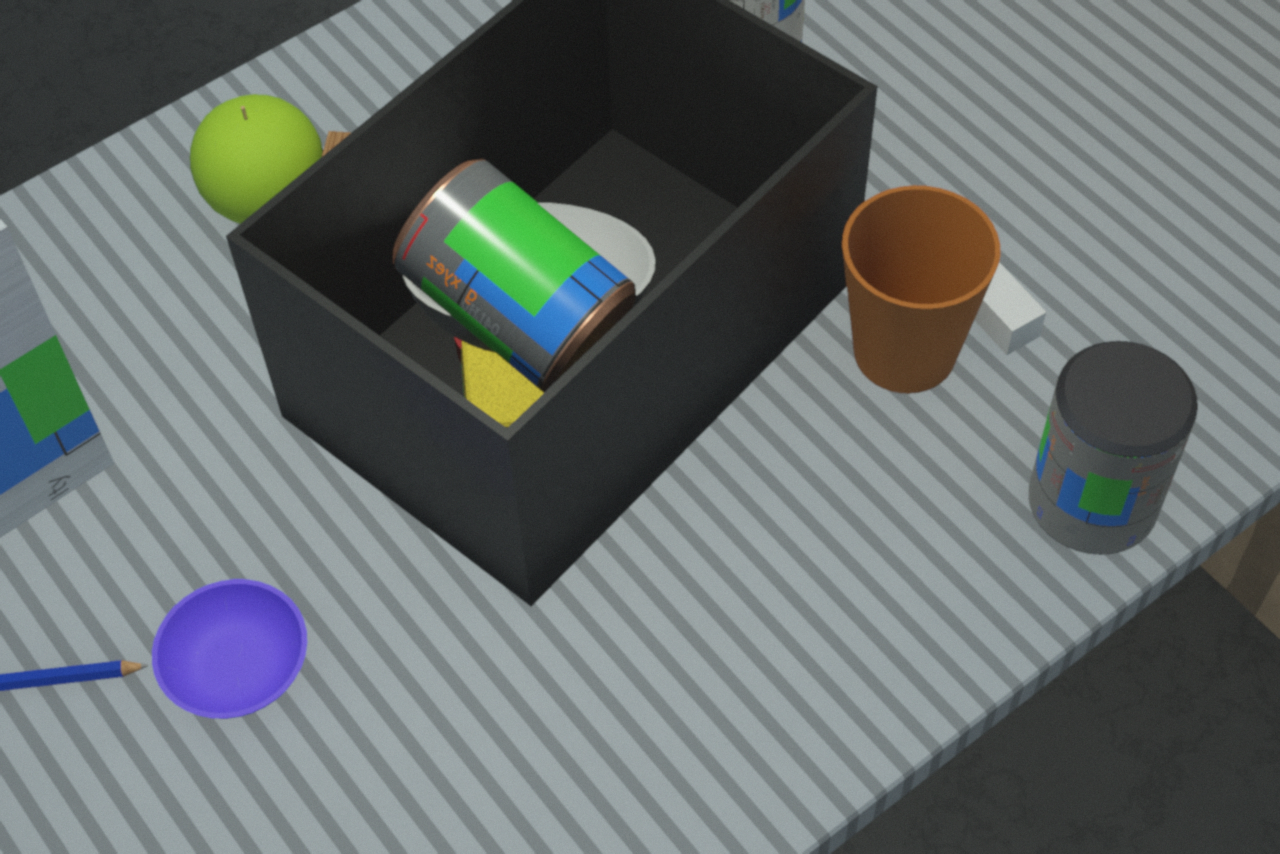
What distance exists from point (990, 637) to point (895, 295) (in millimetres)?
226

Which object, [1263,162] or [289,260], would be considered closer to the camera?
[289,260]

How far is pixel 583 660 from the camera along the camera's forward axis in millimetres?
1076

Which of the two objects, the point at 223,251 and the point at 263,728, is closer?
the point at 263,728

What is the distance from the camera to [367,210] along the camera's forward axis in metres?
1.111

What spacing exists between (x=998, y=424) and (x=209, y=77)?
55.01 inches

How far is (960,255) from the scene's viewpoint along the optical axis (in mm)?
1145

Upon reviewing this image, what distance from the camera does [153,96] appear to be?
227.4 centimetres

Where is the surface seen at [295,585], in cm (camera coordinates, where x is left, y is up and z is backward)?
(19.4, -8.9, -110.6)

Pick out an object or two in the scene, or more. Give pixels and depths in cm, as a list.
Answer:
- cup (915, 267): 117.0 cm
- bowl (229, 648): 108.1 cm

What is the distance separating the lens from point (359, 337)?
99.5 centimetres

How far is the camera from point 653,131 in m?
1.254

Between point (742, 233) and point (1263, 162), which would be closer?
point (742, 233)

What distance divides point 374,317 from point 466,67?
0.544 ft

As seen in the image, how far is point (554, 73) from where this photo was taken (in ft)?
3.903

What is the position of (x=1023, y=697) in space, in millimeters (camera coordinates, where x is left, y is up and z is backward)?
(-211, -148, -1080)

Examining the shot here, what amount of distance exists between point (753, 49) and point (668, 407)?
0.696 feet

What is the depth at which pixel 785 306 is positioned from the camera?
1150mm
